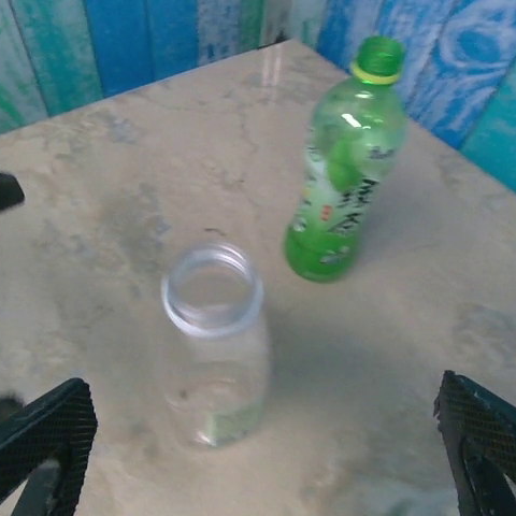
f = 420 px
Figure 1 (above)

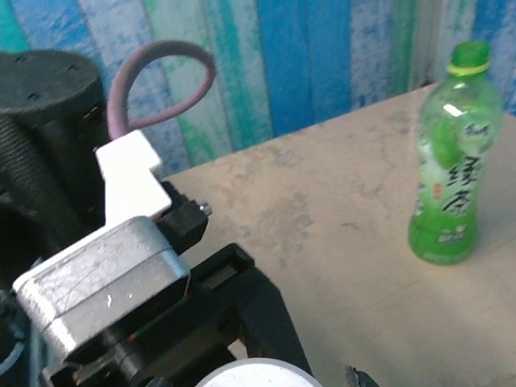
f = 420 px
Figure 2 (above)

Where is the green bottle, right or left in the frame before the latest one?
Right.
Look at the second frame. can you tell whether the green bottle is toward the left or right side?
Right.
